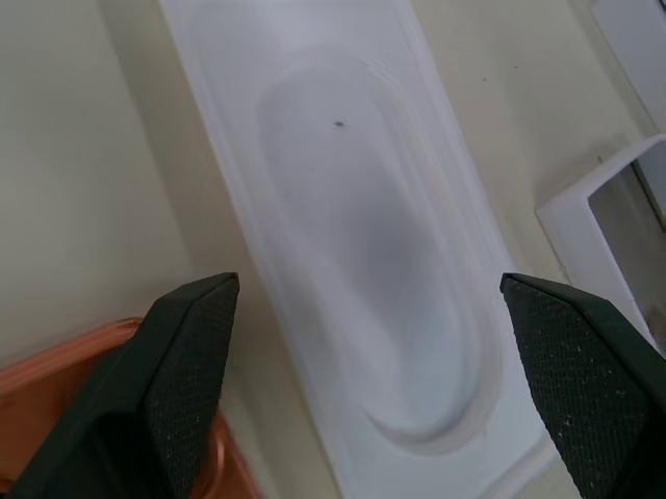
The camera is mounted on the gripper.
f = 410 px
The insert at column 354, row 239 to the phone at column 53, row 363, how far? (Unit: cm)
That's roughly 7.8 centimetres.
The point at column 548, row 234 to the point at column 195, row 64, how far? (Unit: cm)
That's roughly 14.3 centimetres.
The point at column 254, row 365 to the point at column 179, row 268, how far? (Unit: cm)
That's roughly 3.0 centimetres.
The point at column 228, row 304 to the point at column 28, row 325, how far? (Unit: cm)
That's roughly 4.0 centimetres.
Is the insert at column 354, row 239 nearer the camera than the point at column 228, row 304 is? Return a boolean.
false
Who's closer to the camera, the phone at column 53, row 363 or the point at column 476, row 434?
The nearer one is the phone at column 53, row 363.
